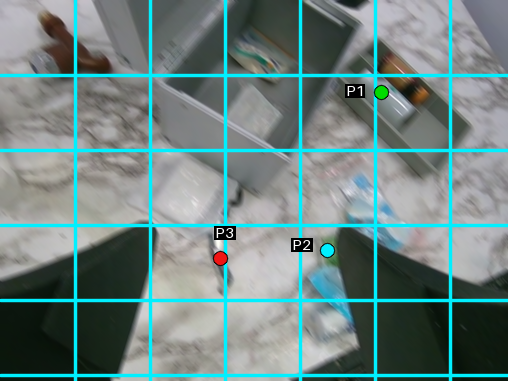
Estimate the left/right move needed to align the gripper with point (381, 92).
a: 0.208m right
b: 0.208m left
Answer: a
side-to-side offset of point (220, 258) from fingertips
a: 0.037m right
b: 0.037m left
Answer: b
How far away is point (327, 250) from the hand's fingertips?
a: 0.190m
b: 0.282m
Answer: b
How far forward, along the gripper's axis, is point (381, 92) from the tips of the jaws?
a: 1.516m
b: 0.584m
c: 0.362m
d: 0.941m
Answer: c
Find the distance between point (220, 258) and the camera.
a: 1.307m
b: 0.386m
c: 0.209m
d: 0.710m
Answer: b
